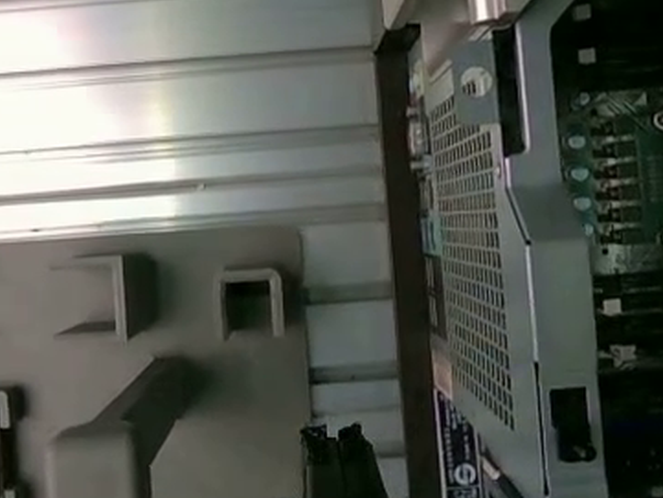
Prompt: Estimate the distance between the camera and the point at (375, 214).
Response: The camera is 14.3 inches from the point at (375, 214).

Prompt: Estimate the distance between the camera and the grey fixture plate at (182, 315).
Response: The camera is 14.0 inches from the grey fixture plate at (182, 315).

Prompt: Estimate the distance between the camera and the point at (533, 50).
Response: The camera is 8.3 inches from the point at (533, 50).

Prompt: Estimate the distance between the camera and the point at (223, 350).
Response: The camera is 14.1 inches from the point at (223, 350).

